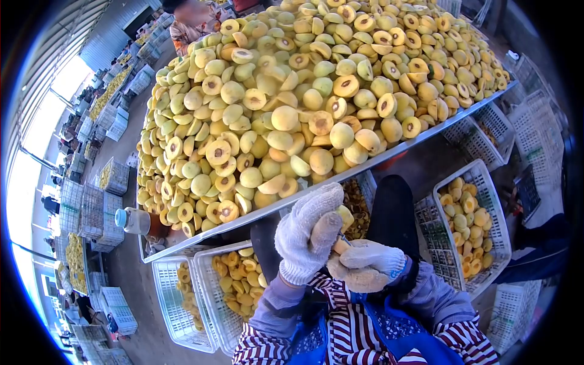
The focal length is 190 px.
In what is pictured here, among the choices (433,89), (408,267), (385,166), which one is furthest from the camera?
(385,166)

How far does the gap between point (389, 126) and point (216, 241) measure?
91.0 centimetres

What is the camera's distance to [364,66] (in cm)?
42.2

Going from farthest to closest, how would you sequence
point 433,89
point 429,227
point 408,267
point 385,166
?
point 385,166
point 429,227
point 433,89
point 408,267

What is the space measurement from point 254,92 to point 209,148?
208 millimetres

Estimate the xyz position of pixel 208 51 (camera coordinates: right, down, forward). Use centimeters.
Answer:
(-25.6, -39.5, 43.8)

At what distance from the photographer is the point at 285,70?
1.709ft

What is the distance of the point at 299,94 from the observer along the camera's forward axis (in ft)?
1.726

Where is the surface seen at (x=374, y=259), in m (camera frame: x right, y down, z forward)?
(0.111, 0.106, 0.217)

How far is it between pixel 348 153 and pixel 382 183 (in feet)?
0.455

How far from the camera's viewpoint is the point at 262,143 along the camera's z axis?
55.8 cm

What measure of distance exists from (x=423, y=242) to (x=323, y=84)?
33.16 inches

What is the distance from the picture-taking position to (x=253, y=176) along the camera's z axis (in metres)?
0.520

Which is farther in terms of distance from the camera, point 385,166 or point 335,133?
point 385,166

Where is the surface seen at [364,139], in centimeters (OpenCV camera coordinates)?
(17.5, -9.6, 42.1)

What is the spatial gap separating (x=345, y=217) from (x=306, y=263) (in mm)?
80

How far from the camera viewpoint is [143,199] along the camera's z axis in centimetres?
66.5

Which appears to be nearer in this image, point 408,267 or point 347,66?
point 408,267

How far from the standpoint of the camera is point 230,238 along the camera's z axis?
1014mm

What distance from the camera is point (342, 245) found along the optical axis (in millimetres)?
232

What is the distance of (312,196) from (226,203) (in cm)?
39.1

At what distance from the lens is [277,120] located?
1.551 ft

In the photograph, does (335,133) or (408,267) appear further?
(335,133)
